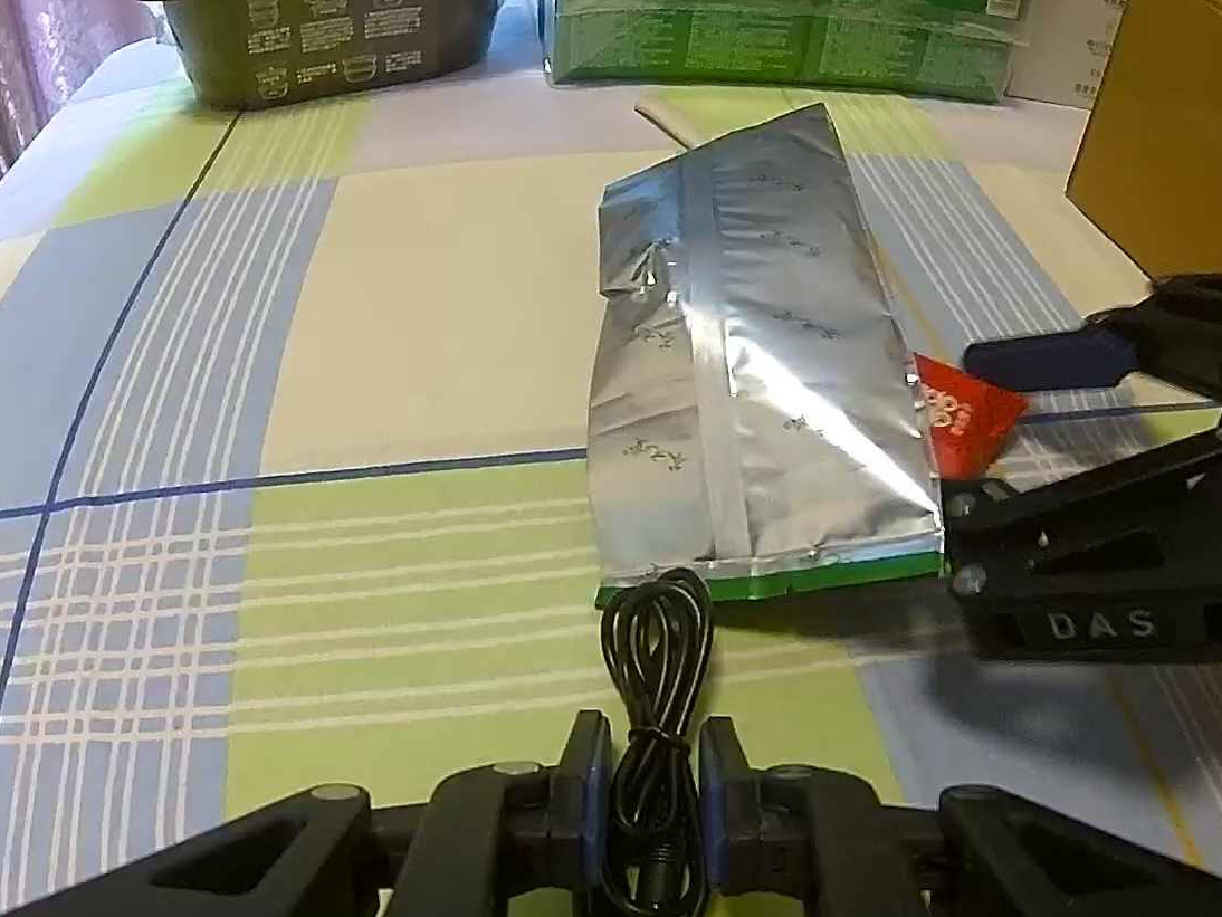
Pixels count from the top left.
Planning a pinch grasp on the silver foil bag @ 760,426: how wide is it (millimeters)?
It's about 78 mm across.

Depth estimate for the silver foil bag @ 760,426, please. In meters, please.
0.190 m or so.

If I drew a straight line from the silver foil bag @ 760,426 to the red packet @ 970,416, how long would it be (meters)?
Somewhere around 0.072 m.

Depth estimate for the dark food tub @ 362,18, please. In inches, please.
13.0 in, roughly.

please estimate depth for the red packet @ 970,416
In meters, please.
Around 0.222 m.

